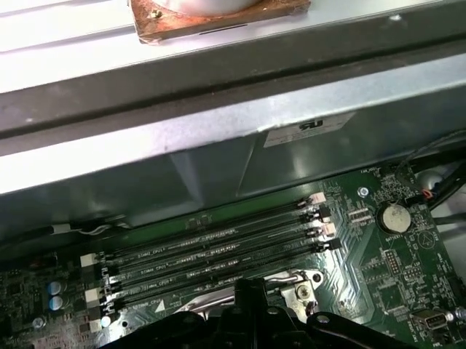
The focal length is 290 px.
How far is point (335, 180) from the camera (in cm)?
21.0
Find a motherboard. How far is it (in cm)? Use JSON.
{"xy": [357, 230], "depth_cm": 20.2}
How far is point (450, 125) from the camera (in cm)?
15.6
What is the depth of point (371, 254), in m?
0.199
